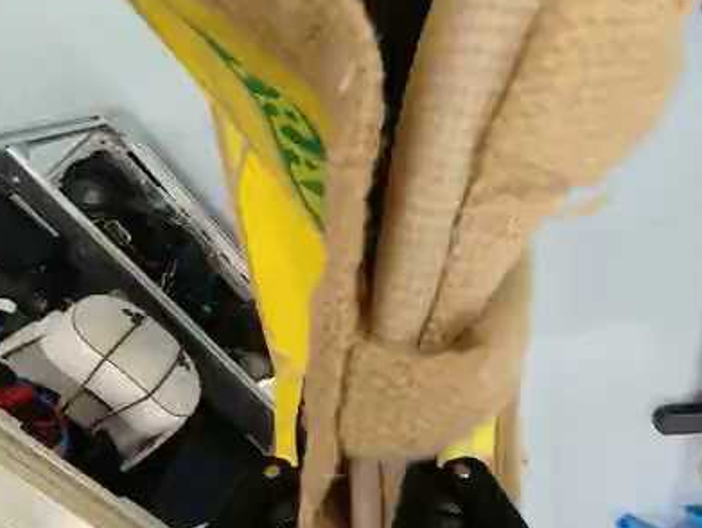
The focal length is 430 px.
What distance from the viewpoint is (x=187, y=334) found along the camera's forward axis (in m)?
0.54

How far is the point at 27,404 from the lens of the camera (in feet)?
1.29

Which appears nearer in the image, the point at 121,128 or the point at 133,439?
the point at 133,439

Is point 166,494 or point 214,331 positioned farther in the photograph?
point 214,331

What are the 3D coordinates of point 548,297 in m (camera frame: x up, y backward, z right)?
(-0.068, -0.872, 0.409)

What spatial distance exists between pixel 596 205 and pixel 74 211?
32.66 inches

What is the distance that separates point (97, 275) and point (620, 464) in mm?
1243

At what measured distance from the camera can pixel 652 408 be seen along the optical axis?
3.219 feet

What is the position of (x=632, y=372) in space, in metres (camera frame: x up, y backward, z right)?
(-0.247, -0.941, 0.644)

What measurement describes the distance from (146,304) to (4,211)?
0.17 m

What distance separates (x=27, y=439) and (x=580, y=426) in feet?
3.59

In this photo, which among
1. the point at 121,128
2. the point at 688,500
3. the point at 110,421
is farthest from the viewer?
the point at 688,500

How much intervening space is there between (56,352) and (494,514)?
436 mm

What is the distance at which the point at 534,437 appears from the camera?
3.373 ft

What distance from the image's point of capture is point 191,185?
2.613ft

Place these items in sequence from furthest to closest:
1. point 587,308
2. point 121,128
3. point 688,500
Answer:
1. point 688,500
2. point 587,308
3. point 121,128

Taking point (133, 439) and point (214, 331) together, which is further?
point (214, 331)

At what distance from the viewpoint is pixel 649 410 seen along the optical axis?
0.98 meters

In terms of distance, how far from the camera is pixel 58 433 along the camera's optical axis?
39.8 centimetres

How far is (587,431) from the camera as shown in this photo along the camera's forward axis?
101.5cm

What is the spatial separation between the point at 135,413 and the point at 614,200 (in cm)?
83.6

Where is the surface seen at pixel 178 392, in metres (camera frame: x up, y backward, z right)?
(-0.136, -0.455, -0.183)

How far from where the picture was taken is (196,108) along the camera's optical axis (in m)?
0.74
